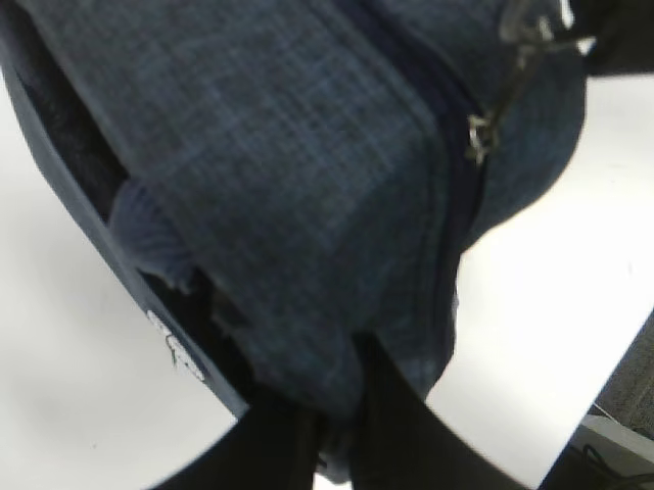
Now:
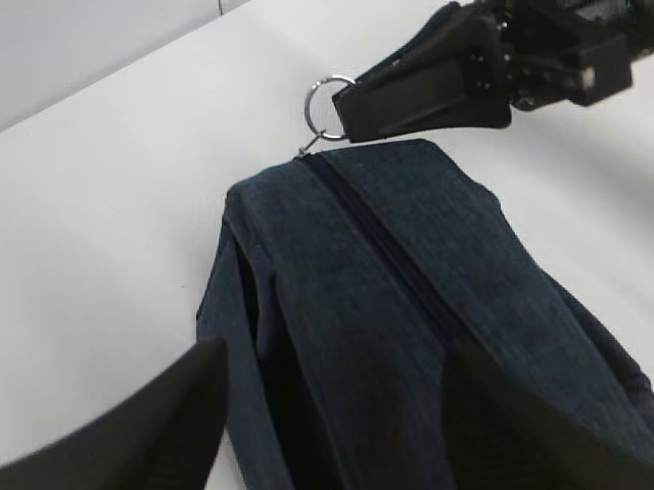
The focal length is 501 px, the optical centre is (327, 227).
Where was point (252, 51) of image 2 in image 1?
out of view
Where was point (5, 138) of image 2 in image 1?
out of view
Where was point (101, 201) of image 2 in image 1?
out of view
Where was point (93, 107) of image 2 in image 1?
out of view
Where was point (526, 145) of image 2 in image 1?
out of view
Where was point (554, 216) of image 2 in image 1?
out of view
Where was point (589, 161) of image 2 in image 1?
out of view
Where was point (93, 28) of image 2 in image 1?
out of view
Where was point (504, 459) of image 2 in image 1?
on the gripper
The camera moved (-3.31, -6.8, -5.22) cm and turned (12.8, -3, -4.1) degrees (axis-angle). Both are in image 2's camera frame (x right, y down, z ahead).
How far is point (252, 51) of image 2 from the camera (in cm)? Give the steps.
Match in image 1: out of view, so can't triangulate
Depth by eye ~ 53.2 cm
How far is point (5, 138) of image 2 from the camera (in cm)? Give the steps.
Match in image 1: out of view, so can't triangulate
Depth by eye ~ 46.9 cm
